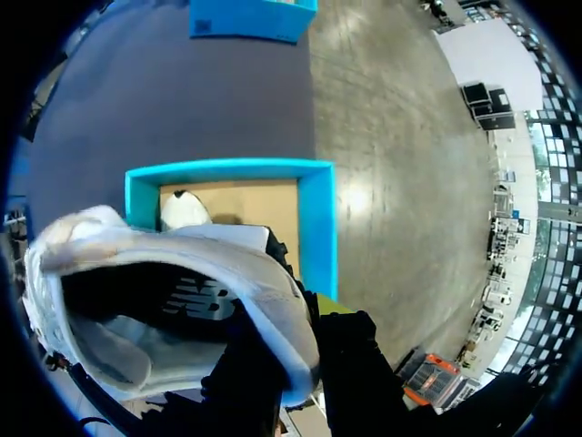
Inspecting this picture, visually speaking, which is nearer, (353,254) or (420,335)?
(353,254)

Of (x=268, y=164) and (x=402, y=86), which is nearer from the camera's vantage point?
(x=268, y=164)

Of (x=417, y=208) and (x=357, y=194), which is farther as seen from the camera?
(x=417, y=208)

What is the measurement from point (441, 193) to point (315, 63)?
7.142 ft

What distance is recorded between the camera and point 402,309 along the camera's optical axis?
6.411ft

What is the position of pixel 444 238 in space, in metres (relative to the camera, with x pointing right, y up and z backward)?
(2.029, -0.218, -2.224)

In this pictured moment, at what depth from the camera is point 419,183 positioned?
71.31 inches

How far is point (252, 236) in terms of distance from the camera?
0.133 m

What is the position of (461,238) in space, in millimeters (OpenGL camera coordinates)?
(2849, -256, -2590)

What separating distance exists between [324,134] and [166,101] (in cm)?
118.2

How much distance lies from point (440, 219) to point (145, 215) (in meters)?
2.813

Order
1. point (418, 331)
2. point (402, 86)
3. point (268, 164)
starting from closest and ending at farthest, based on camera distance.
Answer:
point (268, 164), point (402, 86), point (418, 331)

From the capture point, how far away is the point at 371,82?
1438 millimetres

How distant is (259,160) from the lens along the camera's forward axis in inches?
9.24

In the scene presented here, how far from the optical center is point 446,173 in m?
2.122

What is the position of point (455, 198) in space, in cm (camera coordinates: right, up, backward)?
(238.0, 39.2, -230.5)

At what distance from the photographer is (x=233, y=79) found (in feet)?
1.042

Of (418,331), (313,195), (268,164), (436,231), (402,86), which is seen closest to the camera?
(268,164)

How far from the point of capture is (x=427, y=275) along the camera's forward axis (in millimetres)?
2114

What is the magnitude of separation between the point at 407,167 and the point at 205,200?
193.3cm

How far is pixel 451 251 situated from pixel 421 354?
179.3 cm

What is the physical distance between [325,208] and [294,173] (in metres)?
0.082

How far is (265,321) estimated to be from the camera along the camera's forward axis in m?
0.069
